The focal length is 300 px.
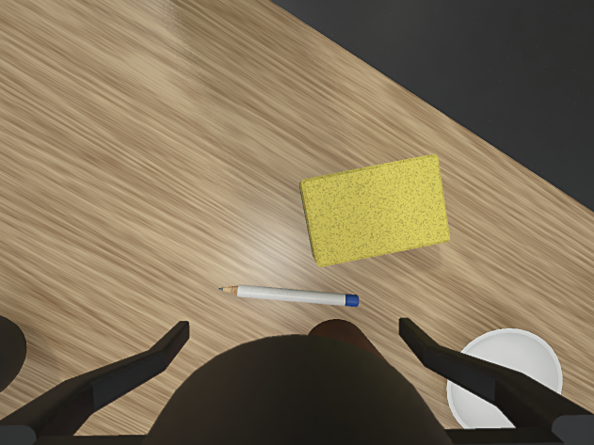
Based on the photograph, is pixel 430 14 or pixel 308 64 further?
pixel 430 14

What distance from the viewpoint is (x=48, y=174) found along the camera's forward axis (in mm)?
203

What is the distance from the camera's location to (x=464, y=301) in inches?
8.78

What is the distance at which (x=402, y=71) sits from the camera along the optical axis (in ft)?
2.65

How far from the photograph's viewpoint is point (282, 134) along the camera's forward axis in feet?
0.68

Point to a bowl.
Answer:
(510, 355)

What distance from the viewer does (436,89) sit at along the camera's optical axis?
0.82 metres

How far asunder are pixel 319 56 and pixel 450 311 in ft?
0.67

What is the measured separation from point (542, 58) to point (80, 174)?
43.20 inches

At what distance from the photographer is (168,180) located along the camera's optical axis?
0.678 feet

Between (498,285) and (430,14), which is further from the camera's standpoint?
(430,14)

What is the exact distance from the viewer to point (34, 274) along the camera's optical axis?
0.682 feet

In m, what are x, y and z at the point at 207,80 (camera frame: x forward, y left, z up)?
(0.203, 0.060, 0.095)

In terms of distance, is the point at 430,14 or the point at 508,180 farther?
the point at 430,14

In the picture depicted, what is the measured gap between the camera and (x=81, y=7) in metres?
0.20

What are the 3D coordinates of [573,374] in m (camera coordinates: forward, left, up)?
(0.231, -0.211, -0.116)

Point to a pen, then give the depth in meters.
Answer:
(293, 294), 0.209 meters

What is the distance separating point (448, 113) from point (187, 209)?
2.734ft

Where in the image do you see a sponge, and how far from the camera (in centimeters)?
(375, 210), 18.5 centimeters

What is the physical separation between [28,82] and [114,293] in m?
0.15
